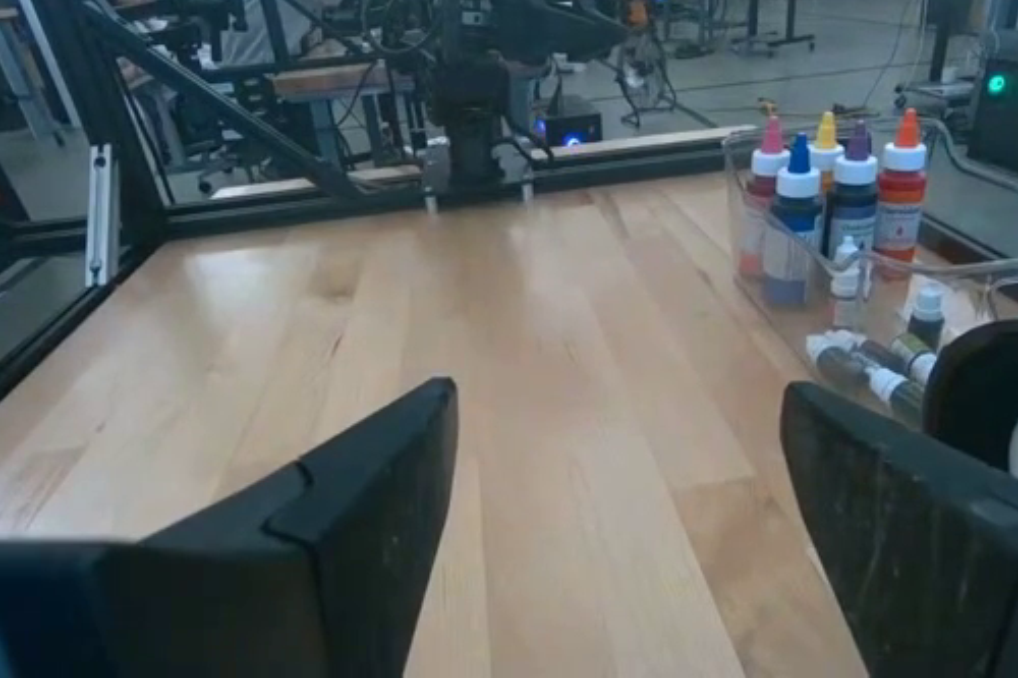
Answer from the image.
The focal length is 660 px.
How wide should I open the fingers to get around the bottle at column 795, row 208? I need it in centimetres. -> 3.4
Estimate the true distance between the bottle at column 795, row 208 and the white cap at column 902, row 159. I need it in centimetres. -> 8.5
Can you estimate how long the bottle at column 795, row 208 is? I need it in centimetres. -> 10.6
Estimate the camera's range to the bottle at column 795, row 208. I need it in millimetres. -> 438
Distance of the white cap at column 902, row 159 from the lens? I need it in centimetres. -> 44.7
